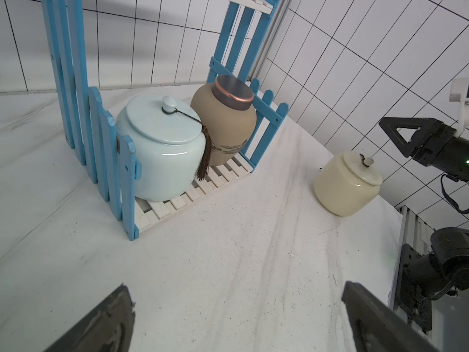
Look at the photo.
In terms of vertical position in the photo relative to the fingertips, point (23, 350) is further down.
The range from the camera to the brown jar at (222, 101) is 0.34 m.
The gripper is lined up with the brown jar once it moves 0.02 m left and 0.03 m up.
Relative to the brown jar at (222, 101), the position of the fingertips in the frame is lower.
